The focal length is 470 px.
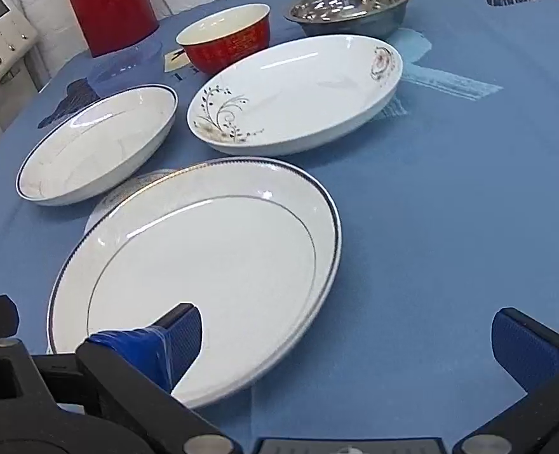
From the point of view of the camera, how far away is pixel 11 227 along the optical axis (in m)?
0.414

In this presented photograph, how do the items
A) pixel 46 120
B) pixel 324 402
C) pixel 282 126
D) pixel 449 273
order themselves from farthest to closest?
pixel 46 120
pixel 282 126
pixel 449 273
pixel 324 402

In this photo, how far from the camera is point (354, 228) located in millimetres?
280

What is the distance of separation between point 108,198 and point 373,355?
0.273m

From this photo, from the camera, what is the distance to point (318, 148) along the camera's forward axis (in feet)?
1.151

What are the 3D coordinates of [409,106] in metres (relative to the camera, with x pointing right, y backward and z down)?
(0.102, -0.358, -0.096)

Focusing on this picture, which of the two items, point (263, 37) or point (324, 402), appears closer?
point (324, 402)

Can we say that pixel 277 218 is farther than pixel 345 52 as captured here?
No

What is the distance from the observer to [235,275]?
0.885 feet

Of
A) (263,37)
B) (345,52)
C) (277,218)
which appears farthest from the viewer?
(263,37)

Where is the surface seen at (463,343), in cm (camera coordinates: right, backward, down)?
(8.3, -20.3, 5.6)

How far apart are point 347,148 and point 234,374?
19.9 cm

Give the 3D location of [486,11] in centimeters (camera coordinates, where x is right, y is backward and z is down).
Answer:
(23.4, -46.9, -25.0)

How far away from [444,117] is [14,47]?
2.645ft

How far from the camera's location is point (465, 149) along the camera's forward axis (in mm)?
301

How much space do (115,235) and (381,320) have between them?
18.7cm

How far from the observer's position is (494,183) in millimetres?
271

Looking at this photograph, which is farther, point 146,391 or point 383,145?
point 383,145

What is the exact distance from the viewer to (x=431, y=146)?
314 millimetres

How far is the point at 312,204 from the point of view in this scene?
0.880 ft

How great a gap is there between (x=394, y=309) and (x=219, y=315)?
0.305 feet

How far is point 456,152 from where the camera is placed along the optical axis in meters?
0.303

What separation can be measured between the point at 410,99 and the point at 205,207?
0.615 ft
